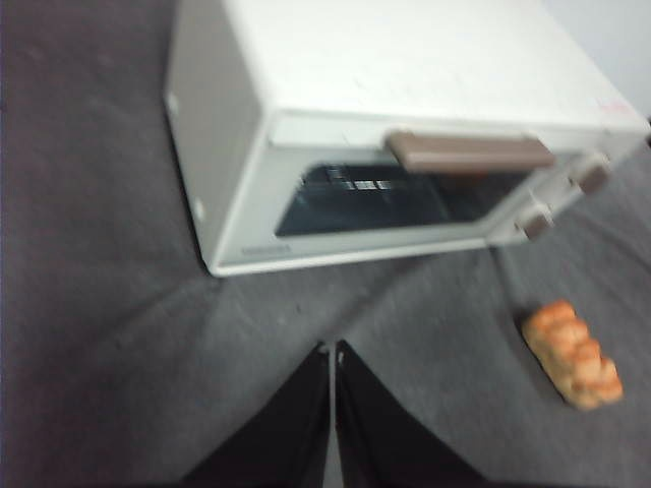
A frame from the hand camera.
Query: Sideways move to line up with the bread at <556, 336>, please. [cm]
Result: right by 21.7 cm
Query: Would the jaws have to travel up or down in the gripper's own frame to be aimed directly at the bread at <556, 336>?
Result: down
